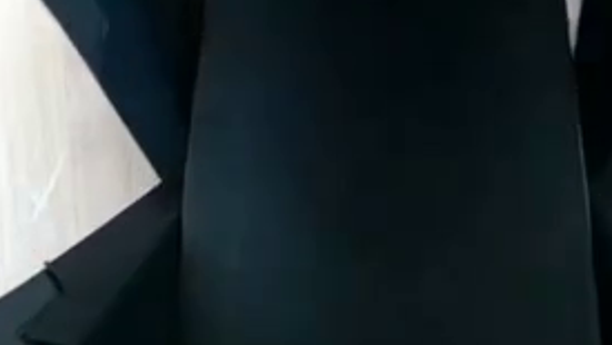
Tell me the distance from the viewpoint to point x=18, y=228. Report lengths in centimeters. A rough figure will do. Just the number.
15

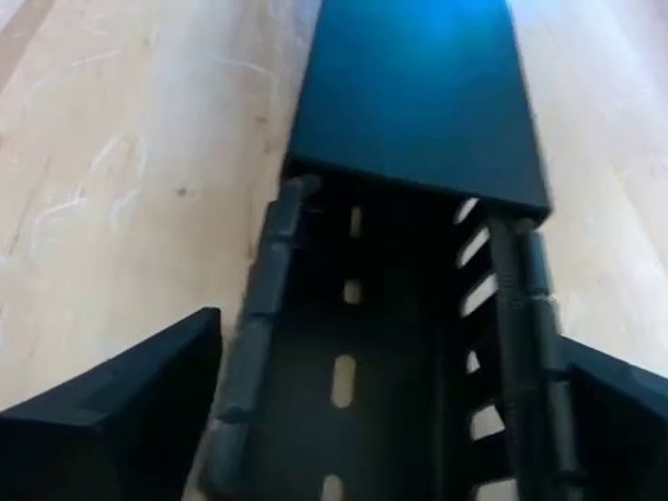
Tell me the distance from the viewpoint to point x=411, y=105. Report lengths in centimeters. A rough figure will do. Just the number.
10

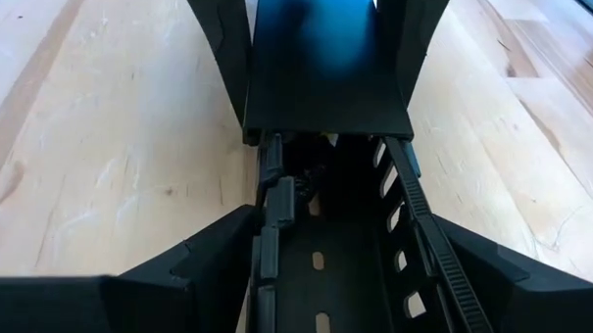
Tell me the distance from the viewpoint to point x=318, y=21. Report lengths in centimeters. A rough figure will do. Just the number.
12

